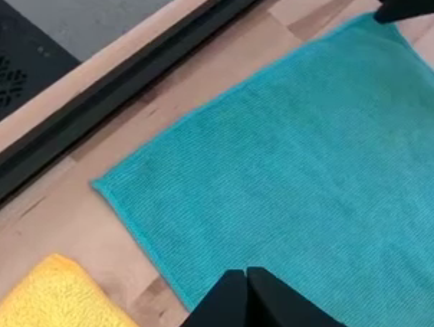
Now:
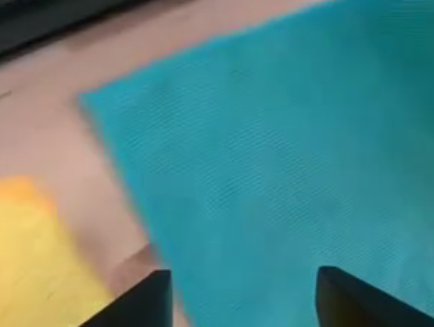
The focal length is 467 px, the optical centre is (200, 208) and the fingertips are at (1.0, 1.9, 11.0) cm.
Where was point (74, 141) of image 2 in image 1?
[95, 215]
